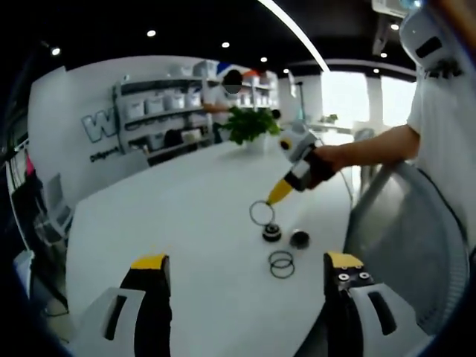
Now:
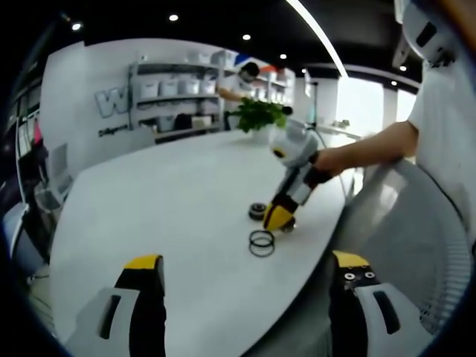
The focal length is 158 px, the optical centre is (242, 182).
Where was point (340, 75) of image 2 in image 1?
[322, 70]
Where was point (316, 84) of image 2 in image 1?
[301, 84]
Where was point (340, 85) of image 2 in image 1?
[323, 80]
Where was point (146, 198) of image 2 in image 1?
[153, 231]
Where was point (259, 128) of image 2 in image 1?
[252, 138]
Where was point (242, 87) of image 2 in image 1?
[227, 97]
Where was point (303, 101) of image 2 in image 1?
[289, 102]
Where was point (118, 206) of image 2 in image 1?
[126, 242]
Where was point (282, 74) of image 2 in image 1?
[264, 77]
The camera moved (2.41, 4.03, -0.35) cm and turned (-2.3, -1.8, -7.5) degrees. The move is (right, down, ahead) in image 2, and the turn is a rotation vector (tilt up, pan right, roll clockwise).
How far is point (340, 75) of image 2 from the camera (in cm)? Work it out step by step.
In image 1: (322, 70)
Lens distortion: too large to triangulate
Depth ~ 345.1 cm
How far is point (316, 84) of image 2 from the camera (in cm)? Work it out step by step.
In image 1: (301, 84)
Lens distortion: too large to triangulate
Depth ~ 174.2 cm
